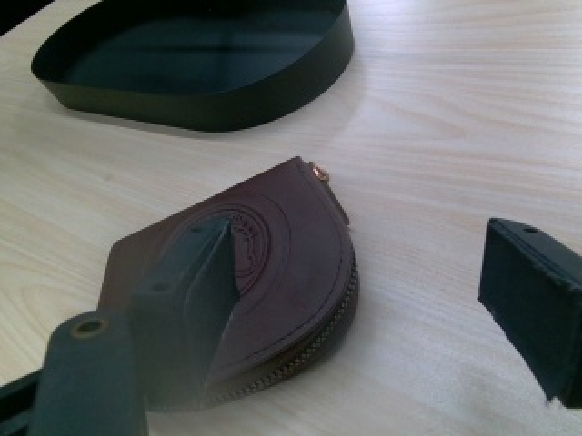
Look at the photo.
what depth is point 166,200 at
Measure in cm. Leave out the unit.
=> 23.8
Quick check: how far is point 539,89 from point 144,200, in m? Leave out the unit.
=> 0.231
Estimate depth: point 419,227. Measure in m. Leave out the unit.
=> 0.174
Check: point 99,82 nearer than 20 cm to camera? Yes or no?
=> no
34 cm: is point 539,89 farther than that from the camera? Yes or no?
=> no
